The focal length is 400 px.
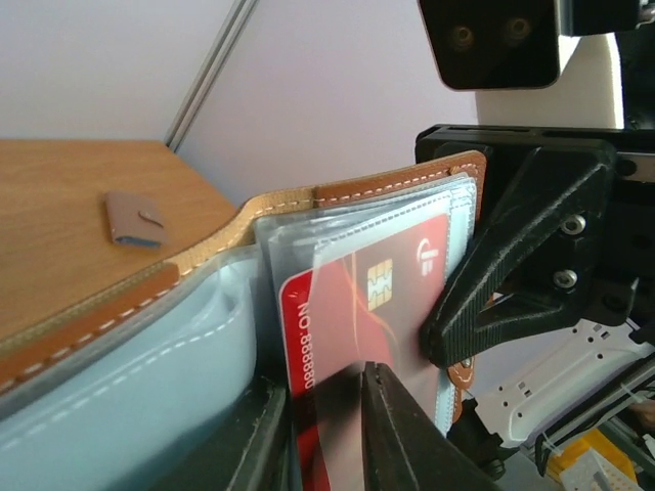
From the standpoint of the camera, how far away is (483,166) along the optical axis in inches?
4.49

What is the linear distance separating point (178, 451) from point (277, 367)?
0.023 meters

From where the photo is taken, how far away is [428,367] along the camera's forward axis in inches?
4.55

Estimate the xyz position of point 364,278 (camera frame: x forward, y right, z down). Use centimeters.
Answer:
(8.5, 0.9, 0.8)

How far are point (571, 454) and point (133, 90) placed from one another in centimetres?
107.2

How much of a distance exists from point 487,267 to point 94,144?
30.61 inches

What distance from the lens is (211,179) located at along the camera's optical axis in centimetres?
90.2

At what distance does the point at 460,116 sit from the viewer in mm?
715

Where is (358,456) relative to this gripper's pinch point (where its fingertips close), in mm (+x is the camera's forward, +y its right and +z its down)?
(2, 8, 19)

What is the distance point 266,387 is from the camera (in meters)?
0.077

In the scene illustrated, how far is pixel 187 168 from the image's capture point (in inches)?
33.92

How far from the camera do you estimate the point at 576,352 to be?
1.447 feet

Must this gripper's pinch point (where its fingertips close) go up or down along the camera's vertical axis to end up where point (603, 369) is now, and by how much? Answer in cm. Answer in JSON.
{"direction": "down", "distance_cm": 10.3}

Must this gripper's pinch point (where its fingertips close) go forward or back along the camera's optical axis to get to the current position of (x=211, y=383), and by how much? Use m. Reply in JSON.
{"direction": "back", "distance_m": 0.030}

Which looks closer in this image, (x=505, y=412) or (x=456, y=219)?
(x=456, y=219)

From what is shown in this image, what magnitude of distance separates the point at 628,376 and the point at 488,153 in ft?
2.598

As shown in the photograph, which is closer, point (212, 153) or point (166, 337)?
point (166, 337)

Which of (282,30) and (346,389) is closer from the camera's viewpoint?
(346,389)

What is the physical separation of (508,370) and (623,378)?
0.626 feet

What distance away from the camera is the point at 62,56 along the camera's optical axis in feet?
1.898

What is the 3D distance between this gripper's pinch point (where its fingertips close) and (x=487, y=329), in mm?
53

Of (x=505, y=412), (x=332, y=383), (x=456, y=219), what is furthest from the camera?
(x=505, y=412)

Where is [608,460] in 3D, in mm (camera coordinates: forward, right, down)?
(788, 563, 433)

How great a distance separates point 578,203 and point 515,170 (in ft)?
0.097

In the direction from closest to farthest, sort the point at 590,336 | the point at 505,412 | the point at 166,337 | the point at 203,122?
the point at 166,337
the point at 590,336
the point at 505,412
the point at 203,122

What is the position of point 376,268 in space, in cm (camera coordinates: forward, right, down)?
(8.8, 1.1, 0.6)

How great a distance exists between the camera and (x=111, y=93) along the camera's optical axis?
27.24 inches
